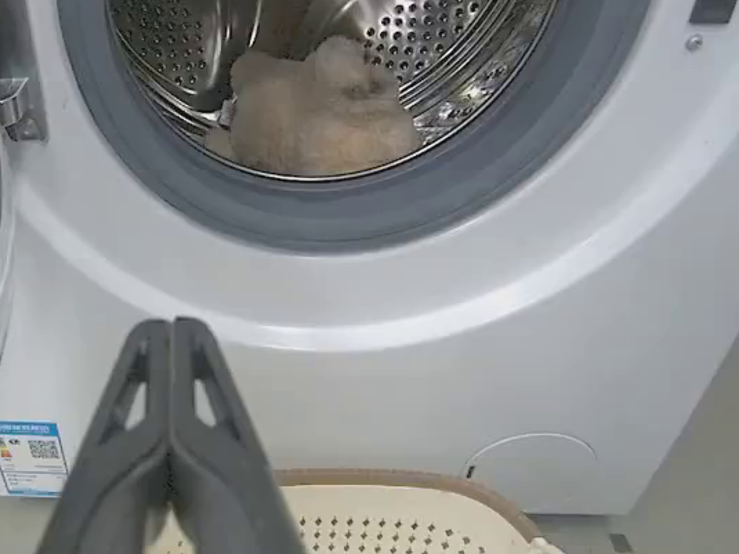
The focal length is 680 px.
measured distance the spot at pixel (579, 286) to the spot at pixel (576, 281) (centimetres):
0.6
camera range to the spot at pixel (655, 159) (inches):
19.5
